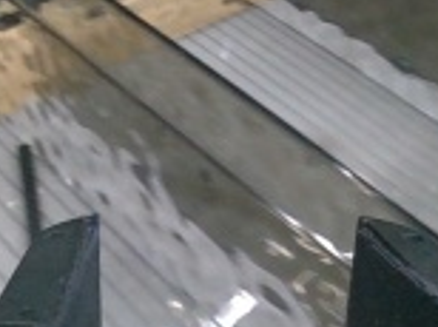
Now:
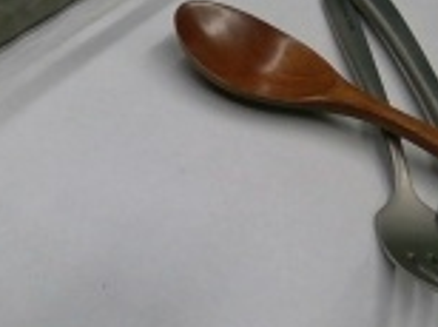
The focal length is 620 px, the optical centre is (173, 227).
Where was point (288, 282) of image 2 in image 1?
out of view
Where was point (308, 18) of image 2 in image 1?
out of view
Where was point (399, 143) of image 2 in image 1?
out of view
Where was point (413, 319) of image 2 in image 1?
out of view
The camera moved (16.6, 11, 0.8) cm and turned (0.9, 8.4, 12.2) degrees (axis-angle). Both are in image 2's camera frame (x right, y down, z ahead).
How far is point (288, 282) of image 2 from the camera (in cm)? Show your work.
Match in image 1: out of view, so can't triangulate
Depth by eye ≈ 17.3 cm
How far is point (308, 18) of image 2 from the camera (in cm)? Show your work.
Match in image 1: out of view, so can't triangulate
Depth by eye ≈ 26.9 cm
